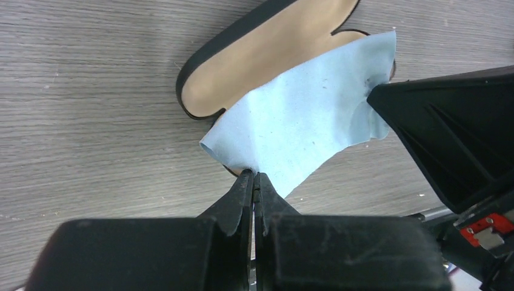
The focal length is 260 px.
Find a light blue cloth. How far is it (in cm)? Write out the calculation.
Pixel: (305, 115)
Opposite edges: (287, 71), (336, 153)
Size in pixels = sqrt((336 - 287)**2 + (153 - 71)**2) = 96 px
True size ~ 6.3 cm
Depth = focal length * true size / size in pixels = 260 * 6.3 / 96 = 17.1 cm
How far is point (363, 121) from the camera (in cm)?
17.3
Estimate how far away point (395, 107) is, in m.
0.149
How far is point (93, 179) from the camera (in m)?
0.179
